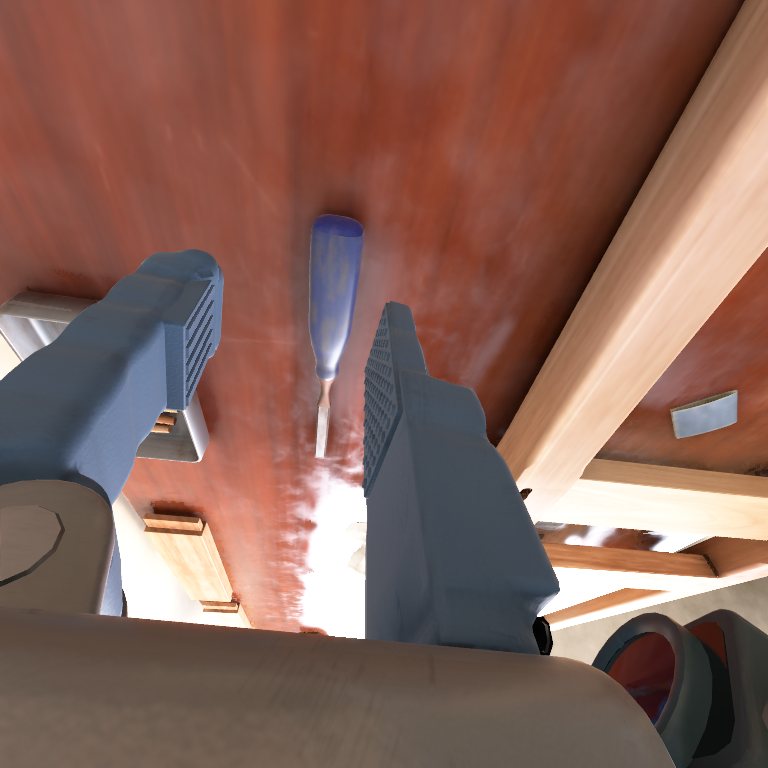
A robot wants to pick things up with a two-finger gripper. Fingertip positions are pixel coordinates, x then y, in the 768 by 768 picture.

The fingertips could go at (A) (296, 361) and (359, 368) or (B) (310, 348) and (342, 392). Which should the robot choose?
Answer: A

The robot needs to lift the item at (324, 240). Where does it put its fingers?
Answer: [[303, 364], [351, 370]]

